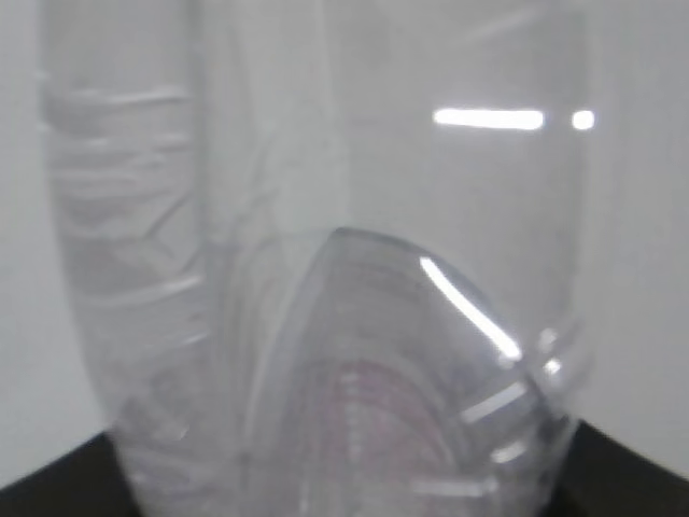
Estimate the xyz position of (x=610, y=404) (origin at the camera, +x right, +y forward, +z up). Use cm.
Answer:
(15.1, 30.6, -9.5)

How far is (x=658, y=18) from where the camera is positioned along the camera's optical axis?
32.8 cm

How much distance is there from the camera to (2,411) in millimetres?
317

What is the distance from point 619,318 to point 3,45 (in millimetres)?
393

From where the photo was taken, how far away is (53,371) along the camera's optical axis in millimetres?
363

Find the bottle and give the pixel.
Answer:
(324, 215)

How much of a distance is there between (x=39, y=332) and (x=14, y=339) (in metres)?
0.022

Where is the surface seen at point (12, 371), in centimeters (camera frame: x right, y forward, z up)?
(-20.4, 32.4, -8.0)

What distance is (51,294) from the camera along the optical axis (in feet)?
1.178

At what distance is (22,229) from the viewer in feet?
1.086

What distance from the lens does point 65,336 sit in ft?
1.232

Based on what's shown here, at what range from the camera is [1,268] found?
1.030 feet

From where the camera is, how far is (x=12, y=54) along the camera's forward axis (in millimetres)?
317
